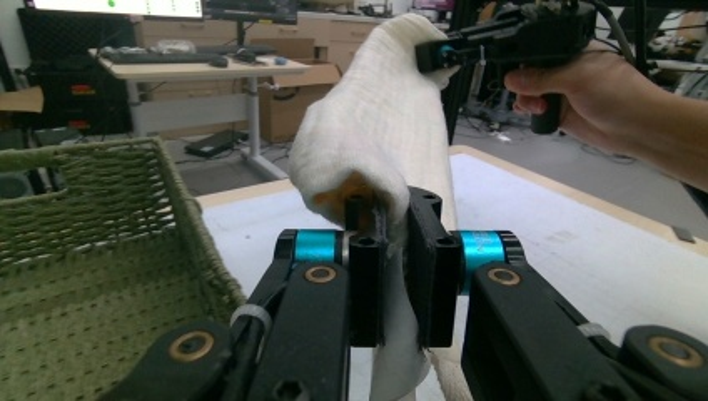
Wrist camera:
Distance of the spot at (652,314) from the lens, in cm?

37.7 centimetres.

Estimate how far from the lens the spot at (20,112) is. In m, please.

1.979 metres.

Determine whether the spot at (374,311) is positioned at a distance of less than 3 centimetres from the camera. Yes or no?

No.

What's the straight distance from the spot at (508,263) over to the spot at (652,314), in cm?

42.1 centimetres.

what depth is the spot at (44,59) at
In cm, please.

234.1 centimetres.

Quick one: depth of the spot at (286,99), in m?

2.440 metres.

